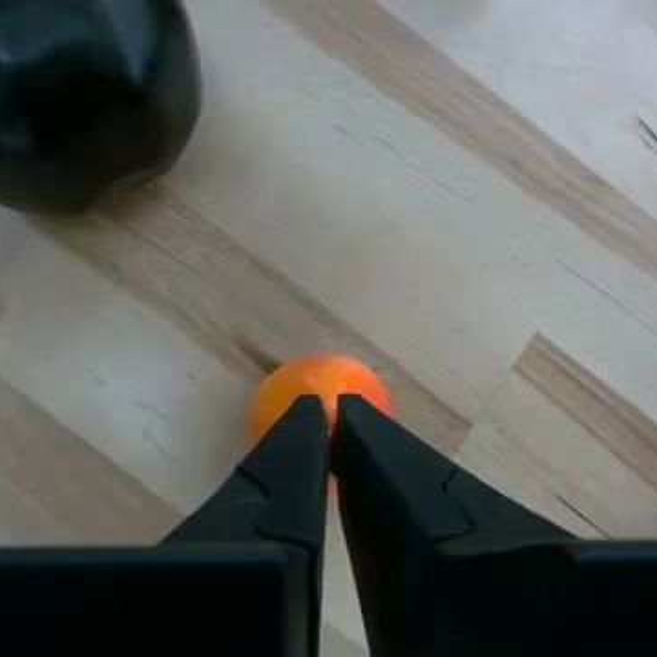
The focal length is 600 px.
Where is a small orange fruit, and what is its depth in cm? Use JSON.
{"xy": [327, 375], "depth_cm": 13.2}
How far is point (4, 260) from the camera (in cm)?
13.9
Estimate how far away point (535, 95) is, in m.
0.15
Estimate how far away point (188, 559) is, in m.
0.04
